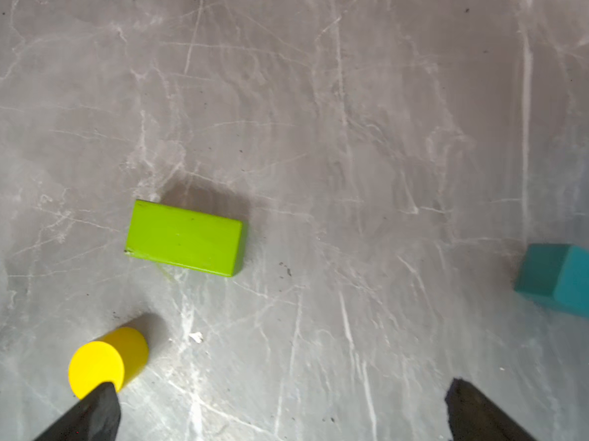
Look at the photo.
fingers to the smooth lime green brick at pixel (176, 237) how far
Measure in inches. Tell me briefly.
approx 4.3in
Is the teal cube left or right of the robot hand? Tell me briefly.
Right.
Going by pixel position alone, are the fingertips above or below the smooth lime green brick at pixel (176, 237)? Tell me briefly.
The fingertips appear below the smooth lime green brick at pixel (176, 237) in the 2D image.
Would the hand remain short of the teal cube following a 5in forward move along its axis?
no
